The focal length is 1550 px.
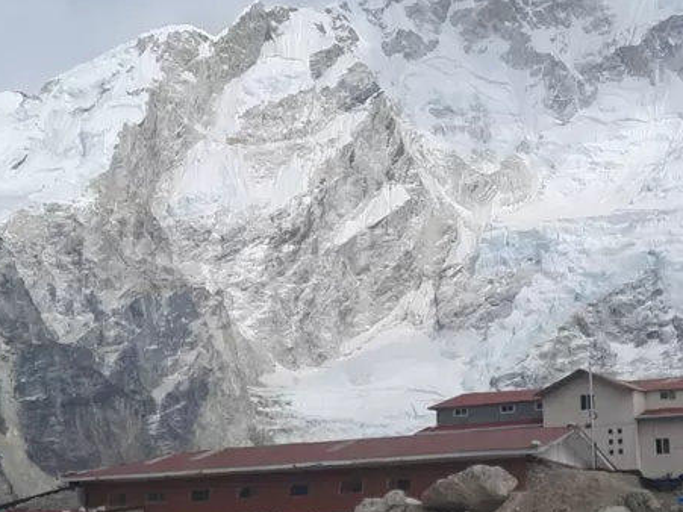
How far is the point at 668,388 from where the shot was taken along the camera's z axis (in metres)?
56.6

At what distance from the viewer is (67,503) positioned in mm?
55640

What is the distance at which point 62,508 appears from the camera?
53815 mm

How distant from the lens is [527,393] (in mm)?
62311

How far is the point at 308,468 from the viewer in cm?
4282

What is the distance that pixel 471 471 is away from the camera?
32491 mm

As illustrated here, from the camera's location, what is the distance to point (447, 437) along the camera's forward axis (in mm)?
45549

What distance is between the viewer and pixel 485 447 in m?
41.9
